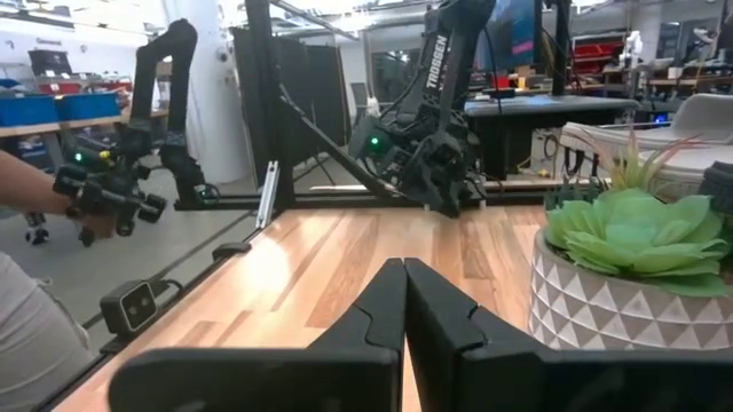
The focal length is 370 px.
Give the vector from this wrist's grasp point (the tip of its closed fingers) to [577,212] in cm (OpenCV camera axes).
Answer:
(13.4, -1.5, 14.4)

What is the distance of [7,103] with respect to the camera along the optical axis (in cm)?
251.9

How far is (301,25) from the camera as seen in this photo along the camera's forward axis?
4607 millimetres

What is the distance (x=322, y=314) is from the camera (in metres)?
0.434

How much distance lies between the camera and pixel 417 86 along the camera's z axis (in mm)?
657

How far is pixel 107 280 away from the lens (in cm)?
251.0

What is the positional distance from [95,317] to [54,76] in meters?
2.974

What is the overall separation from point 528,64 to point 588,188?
0.839 m

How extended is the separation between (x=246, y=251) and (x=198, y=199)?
1.074 feet

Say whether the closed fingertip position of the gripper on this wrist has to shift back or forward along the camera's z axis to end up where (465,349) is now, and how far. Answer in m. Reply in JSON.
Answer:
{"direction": "back", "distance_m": 0.051}

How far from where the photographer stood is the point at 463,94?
69.5 centimetres

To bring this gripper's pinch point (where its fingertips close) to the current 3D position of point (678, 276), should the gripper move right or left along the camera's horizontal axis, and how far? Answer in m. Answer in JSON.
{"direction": "right", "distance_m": 0.165}

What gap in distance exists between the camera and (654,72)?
172.56 inches

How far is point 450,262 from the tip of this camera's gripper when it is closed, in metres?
0.437

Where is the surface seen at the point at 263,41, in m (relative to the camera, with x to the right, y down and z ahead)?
(-0.198, -0.317, 0.705)

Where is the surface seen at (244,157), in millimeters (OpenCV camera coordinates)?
(-1269, -521, 3825)

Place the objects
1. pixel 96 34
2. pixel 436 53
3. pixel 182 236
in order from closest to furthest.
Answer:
pixel 436 53, pixel 182 236, pixel 96 34

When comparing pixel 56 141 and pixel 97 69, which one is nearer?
pixel 56 141

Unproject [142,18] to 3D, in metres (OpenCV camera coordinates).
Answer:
(-2.295, -1.929, 3.746)

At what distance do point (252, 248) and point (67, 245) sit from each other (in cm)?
355.6

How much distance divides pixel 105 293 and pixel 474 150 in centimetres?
254.8

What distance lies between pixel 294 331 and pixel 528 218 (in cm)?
46.4

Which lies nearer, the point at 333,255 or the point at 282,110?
the point at 333,255

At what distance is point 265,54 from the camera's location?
0.713 metres

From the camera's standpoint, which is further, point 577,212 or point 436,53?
point 436,53

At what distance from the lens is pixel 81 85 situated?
12.277ft

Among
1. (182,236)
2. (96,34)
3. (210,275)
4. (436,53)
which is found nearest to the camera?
(210,275)
